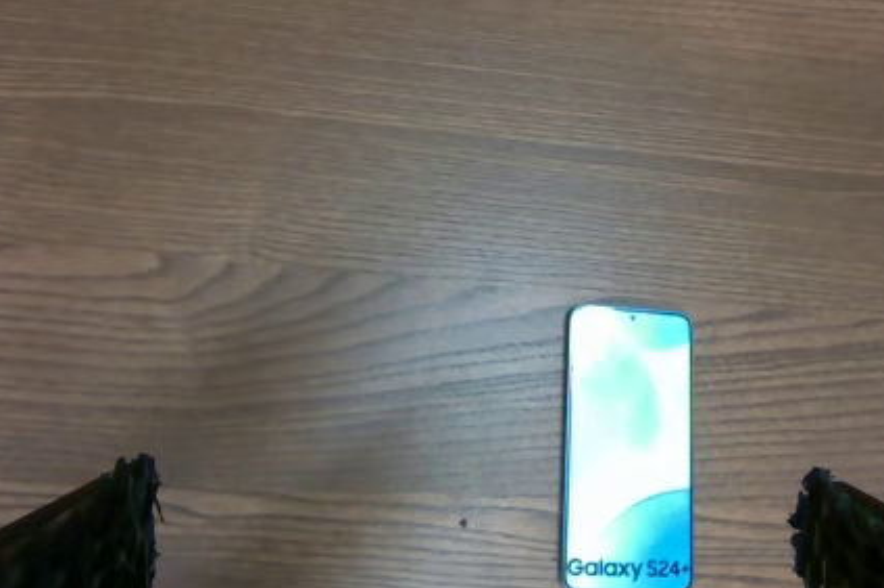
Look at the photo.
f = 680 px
end effector aim correction toward the phone at column 628, row 543 ... Right 8 cm, down 23 cm
fingers to the phone at column 628, row 543 forward along the approach axis ... 20 cm
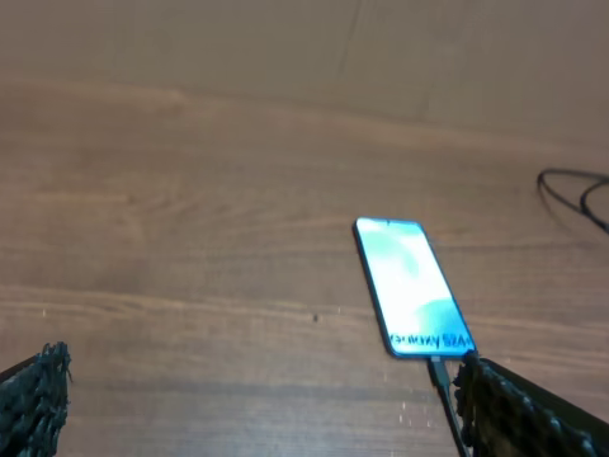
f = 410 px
fingers to the phone at column 423, row 325 forward along the approach axis ... 20 cm
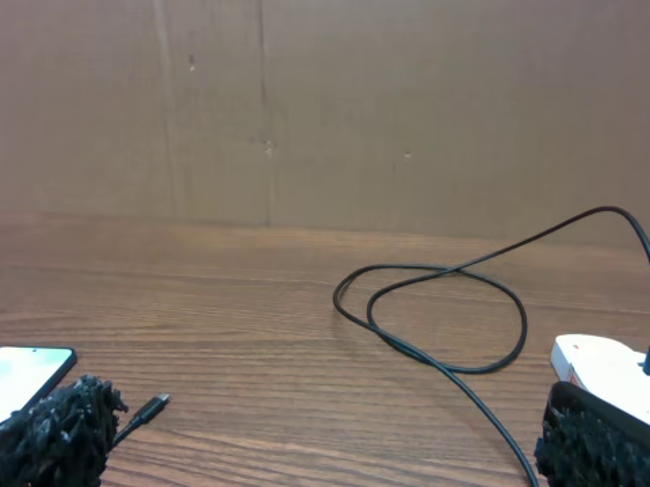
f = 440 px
fingers to the phone at column 19, row 372 forward along the approach axis ... 21 cm
